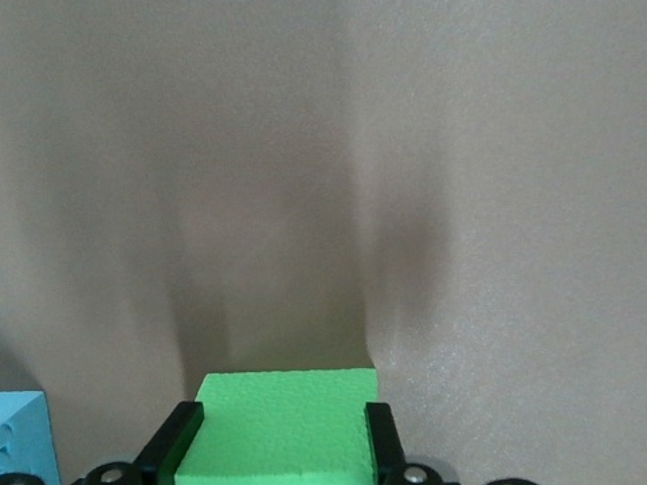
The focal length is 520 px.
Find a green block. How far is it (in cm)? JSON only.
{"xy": [275, 470], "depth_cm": 12.7}
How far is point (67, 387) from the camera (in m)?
0.19
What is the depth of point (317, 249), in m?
0.17
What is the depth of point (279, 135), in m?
0.17
